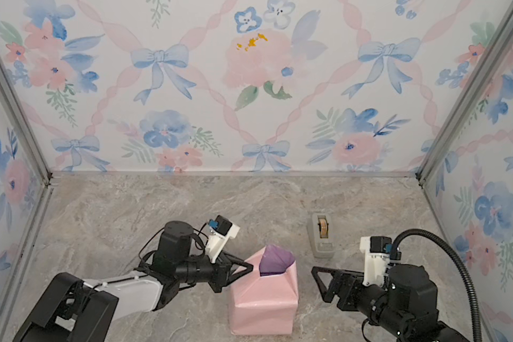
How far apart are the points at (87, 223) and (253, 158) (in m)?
0.538
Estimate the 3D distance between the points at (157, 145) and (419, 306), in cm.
84.8
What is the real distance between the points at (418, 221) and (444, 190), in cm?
16.5
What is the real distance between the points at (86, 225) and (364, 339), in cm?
77.5
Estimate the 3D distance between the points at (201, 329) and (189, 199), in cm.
41.2
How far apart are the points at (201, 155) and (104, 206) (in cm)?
33.3
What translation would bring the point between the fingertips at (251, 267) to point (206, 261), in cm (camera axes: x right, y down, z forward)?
-9.9, -2.2, -6.2
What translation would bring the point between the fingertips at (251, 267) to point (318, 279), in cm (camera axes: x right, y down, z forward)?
11.9, 0.8, -10.9
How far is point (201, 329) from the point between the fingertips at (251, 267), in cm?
19.4
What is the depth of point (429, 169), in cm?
124.4
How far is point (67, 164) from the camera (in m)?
1.263
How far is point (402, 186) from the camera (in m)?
1.230
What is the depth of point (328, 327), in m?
0.928
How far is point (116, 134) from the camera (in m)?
1.168
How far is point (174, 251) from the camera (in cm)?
73.9
